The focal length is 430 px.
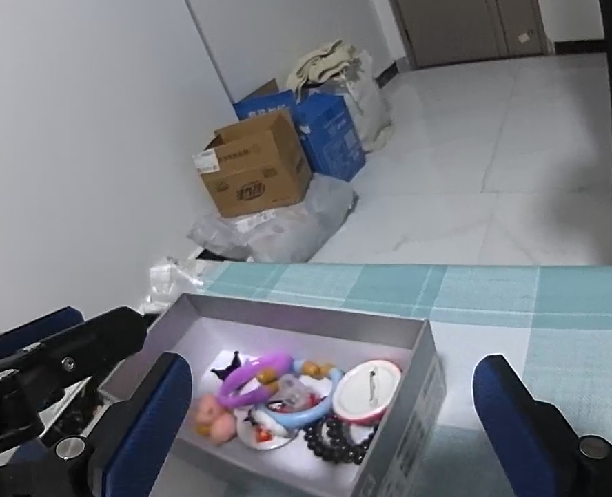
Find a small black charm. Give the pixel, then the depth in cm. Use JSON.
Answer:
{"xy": [227, 362], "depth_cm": 30.6}

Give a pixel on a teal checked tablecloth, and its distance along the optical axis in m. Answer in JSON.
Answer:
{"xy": [584, 338], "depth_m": 0.204}

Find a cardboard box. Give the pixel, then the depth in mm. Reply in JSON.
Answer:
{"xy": [258, 173], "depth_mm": 1117}

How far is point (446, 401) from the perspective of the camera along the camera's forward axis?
21.6 centimetres

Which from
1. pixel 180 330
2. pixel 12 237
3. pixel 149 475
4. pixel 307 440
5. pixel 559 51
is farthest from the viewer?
pixel 559 51

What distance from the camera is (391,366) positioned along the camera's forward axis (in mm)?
221

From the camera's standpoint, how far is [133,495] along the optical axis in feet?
0.230

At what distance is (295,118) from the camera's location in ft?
4.035

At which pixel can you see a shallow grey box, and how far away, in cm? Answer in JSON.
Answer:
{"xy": [395, 469], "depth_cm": 16.3}

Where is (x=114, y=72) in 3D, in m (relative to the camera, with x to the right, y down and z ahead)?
(-0.515, -0.463, 0.979)

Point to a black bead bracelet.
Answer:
(336,438)

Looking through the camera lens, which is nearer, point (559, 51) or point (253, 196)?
point (253, 196)

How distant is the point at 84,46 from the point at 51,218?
444 millimetres

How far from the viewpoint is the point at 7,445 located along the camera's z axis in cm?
8.7

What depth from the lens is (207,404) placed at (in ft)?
0.824

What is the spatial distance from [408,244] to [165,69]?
0.843 m

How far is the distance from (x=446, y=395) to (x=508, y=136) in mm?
1323

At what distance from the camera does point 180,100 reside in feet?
3.828

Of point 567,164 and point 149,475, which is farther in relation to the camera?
point 567,164

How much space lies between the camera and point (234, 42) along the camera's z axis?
132.8cm

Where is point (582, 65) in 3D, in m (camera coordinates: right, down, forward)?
(1.331, -0.897, 1.610)

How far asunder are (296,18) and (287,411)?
1.726 metres
